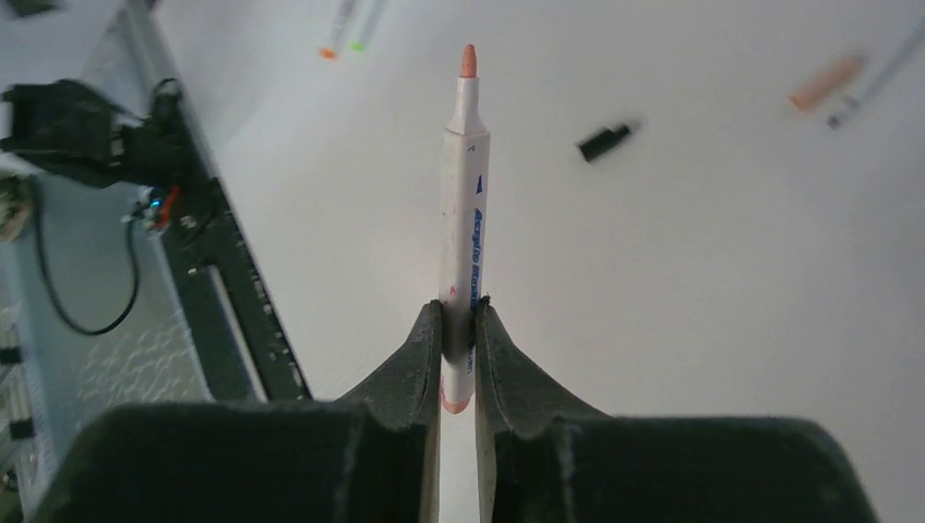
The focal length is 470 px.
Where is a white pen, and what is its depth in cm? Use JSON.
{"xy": [467, 136], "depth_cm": 11.3}
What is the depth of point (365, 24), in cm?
42.9
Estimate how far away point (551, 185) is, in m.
0.329
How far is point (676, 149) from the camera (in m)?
0.291
